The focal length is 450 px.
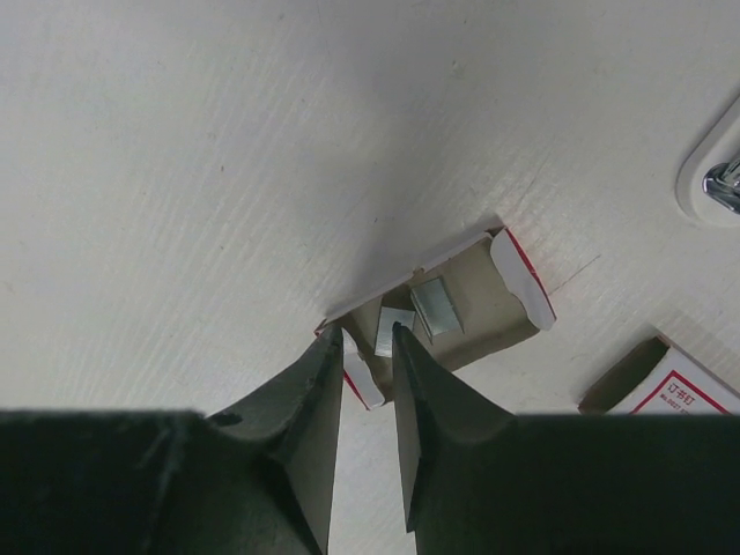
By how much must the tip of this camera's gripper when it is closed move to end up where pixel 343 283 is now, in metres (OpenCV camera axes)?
(-0.009, -0.016, 0.014)

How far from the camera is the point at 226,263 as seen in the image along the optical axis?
0.17 metres

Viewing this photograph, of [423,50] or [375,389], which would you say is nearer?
[423,50]

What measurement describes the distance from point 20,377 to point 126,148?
0.387 ft

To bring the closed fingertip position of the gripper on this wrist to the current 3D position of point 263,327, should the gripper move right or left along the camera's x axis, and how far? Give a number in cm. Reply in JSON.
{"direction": "left", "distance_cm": 4.0}

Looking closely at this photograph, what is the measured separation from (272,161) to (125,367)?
0.356 feet

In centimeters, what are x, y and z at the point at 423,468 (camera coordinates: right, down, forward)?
(0.8, 3.0, 7.1)

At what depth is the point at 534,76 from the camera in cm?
13.5

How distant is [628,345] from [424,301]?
7.6 cm

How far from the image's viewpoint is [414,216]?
0.15 meters

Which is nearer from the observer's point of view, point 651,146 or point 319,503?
point 319,503

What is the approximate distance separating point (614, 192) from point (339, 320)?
4.01 inches

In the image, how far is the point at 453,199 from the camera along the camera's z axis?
0.15 m

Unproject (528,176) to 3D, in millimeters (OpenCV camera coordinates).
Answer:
(51, -34, 145)

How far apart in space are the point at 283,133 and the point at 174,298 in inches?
3.04

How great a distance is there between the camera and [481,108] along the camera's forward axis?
13.9 centimetres

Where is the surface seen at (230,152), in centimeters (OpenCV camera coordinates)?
(-4.8, -4.4, 15.2)

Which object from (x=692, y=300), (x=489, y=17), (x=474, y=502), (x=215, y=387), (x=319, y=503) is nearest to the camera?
(x=474, y=502)

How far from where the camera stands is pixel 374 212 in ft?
0.51

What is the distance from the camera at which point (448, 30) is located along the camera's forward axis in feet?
0.44

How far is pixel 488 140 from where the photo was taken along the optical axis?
143 mm

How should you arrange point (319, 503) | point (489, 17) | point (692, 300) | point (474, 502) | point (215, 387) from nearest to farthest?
point (474, 502), point (319, 503), point (489, 17), point (692, 300), point (215, 387)

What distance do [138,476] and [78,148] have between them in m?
0.16

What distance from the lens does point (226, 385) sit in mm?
184

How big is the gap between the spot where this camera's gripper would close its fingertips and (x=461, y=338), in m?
0.04

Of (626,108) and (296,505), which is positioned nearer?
(296,505)

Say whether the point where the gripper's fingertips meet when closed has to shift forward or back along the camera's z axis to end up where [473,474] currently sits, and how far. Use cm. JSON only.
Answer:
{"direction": "back", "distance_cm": 10.1}
